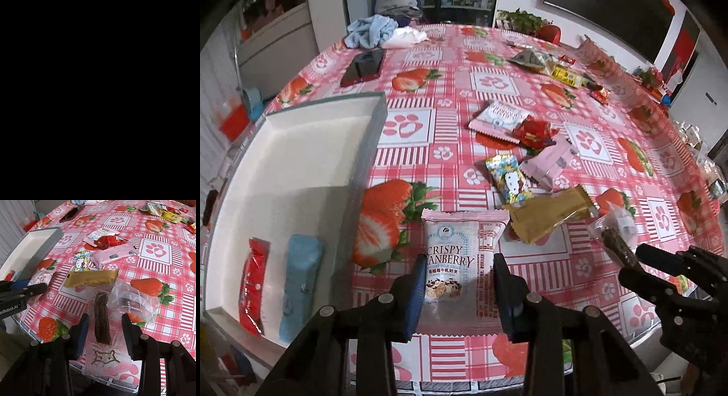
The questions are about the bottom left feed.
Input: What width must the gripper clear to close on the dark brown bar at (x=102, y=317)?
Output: 16 mm
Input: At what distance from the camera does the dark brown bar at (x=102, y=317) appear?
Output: 124 mm
